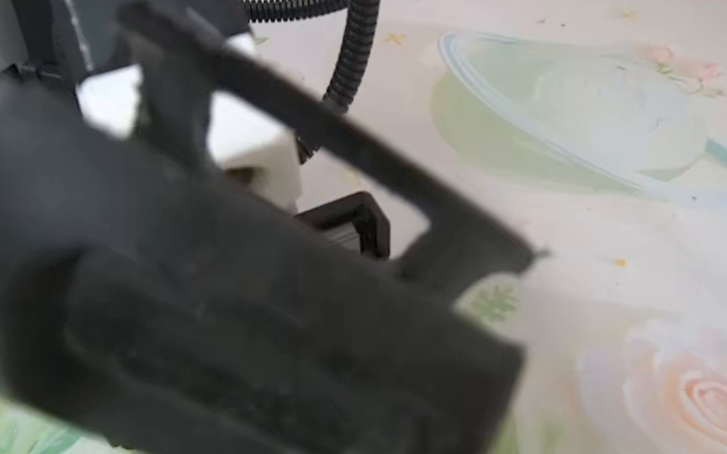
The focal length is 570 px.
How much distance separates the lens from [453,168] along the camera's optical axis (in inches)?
15.31

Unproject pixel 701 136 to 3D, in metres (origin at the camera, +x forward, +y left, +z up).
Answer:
(0.403, -0.232, 0.058)

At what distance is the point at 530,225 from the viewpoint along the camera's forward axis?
0.349 meters

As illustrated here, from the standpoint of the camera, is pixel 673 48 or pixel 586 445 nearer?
pixel 586 445

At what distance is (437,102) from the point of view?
1.459ft

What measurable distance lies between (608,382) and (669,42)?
0.336m

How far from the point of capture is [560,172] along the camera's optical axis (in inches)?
15.06

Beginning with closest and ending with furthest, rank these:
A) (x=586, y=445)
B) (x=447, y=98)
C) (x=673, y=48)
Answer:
(x=586, y=445), (x=447, y=98), (x=673, y=48)

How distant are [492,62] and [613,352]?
0.270 m

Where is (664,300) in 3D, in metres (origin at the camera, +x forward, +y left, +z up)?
(0.307, -0.158, -0.037)

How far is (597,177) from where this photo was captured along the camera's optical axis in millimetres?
378

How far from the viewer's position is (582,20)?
0.527m

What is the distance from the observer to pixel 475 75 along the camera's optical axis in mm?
468

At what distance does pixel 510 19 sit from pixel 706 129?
19.8 centimetres

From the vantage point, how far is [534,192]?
37.0 centimetres

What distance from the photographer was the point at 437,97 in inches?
17.70

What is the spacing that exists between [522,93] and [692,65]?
143mm

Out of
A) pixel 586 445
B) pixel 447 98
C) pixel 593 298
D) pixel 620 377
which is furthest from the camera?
pixel 447 98

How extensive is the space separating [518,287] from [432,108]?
0.171 meters

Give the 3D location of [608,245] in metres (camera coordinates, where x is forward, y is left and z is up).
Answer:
(0.337, -0.142, -0.010)

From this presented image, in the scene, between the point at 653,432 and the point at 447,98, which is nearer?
the point at 653,432

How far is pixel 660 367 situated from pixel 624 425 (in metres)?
0.038
